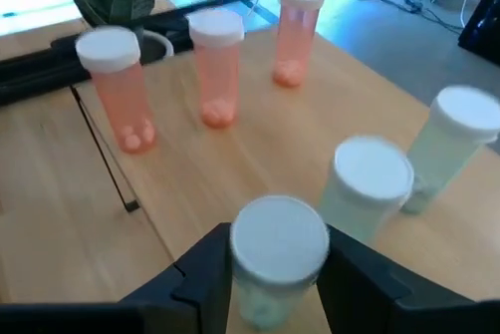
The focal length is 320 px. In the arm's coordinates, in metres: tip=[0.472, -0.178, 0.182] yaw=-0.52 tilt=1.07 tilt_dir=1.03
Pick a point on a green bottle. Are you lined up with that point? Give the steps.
Green bottle: at (277, 257)
Going straight down, the gripper lands at: (276, 235)
Offset right in the image ≈ -0.002 m
Offset up in the image ≈ -0.016 m
Image right, in the arm's axes = (cos(yaw), sin(yaw)) = (cos(-0.52), sin(-0.52)) = (0.868, -0.497)
Image up, in the arm's axes = (-sin(yaw), cos(yaw)) = (0.497, 0.868)
Move = offset right × image right + offset up × image up = -0.002 × (0.868, -0.497) + (-0.016) × (0.497, 0.868) = (-0.010, -0.013) m
Target = tip + move = (0.472, -0.178) + (-0.010, -0.013) = (0.462, -0.191) m
Distance to move = √((-0.010)² + (-0.013)²) = 0.016 m
Lined up (within 0.02 m)? 0.016 < 0.02, so yes
